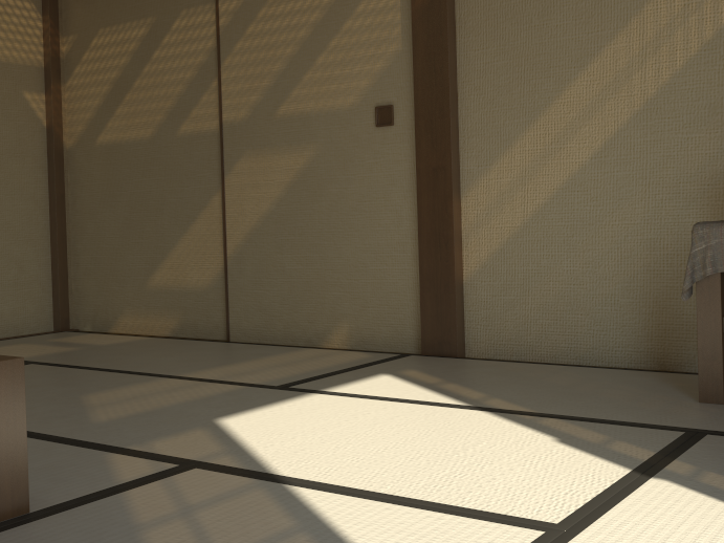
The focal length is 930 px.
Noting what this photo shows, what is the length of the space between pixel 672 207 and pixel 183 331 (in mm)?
2854

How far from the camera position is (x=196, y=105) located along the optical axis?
5.23 meters

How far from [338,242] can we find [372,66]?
891 millimetres

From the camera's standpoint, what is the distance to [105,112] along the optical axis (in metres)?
5.66

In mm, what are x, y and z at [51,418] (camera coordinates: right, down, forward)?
(-1045, 496, 3098)

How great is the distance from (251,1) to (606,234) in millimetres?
2288

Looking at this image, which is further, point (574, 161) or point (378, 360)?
point (378, 360)

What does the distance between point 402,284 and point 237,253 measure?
1.07 meters

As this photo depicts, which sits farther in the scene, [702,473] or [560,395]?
[560,395]

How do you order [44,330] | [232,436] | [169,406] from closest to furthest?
1. [232,436]
2. [169,406]
3. [44,330]

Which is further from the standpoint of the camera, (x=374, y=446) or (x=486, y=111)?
(x=486, y=111)

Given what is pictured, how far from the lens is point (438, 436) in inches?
107

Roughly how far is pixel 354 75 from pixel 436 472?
2.69m

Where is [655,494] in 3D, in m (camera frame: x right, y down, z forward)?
(0.65, 0.50, 2.13)

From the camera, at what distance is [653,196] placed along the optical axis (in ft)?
12.5

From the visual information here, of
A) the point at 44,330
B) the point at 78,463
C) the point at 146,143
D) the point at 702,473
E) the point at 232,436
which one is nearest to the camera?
the point at 702,473

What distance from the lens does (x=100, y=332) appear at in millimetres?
5751

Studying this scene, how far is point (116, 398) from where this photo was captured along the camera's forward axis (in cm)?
344

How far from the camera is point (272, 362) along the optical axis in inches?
168

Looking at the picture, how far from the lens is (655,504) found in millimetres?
2055

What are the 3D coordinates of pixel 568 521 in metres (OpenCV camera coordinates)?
(0.42, 0.51, 1.95)

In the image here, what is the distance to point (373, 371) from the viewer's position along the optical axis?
3.93m

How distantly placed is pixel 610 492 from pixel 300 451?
85cm
